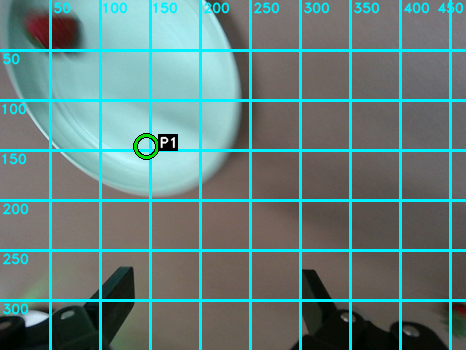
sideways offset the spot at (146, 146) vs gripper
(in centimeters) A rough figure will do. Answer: left: 8 cm
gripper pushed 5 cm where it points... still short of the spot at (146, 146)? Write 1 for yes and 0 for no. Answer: 1
